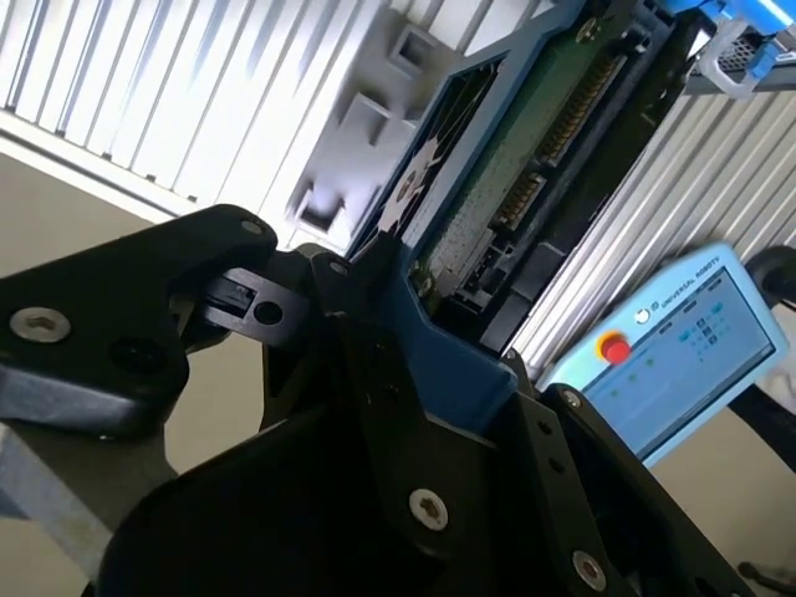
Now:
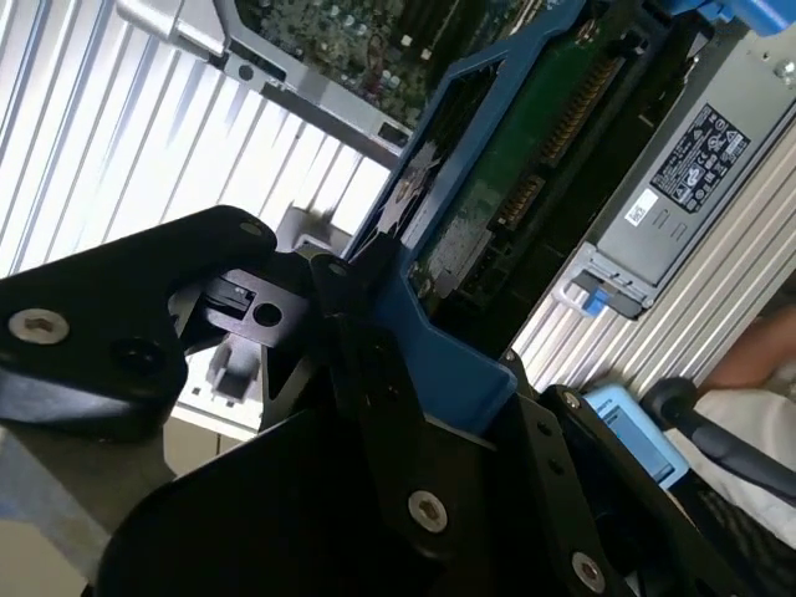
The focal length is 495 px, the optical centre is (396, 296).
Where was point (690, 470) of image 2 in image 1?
[759, 393]
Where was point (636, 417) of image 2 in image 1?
[742, 283]
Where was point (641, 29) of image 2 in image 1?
moved
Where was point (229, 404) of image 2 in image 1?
hidden
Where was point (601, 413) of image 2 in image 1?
[705, 276]
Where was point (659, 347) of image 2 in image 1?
[766, 207]
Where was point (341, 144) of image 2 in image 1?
out of view
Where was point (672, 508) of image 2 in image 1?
on the gripper
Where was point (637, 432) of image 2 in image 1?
[740, 303]
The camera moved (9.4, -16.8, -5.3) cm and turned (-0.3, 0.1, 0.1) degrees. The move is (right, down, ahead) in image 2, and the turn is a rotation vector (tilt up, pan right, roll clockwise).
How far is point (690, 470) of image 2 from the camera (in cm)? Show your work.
In image 1: (759, 393)
Lens distortion: small
Without the rotation = (759, 393) rotated by (0.3, -0.1, -0.1) degrees = (757, 390)
Disparity in y = 390 - 470 = -80 px
Pixels from centre = 390 - 296 = 94 px
Depth = (focal length * move down - pixels from centre * move ahead) / disparity = (495 * (-16.8) - 94 * (-5.3)) / (-80) = (-8316 - (-498.2)) / (-80) = -7817.8 / (-80) = 97.7 cm
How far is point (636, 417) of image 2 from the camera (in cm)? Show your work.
In image 1: (742, 283)
Lens distortion: small
Without the rotation = (742, 283) rotated by (0.3, -0.1, -0.1) degrees = (741, 280)
Disparity in y = 280 - 417 = -137 px
Pixels from centre = 280 - 296 = -16 px
Depth = (focal length * move down - pixels from centre * move ahead) / disparity = (495 * (-16.8) - (-16) * (-5.3)) / (-137) = (-8316 - 84.8) / (-137) = -8400.8 / (-137) = 61.3 cm
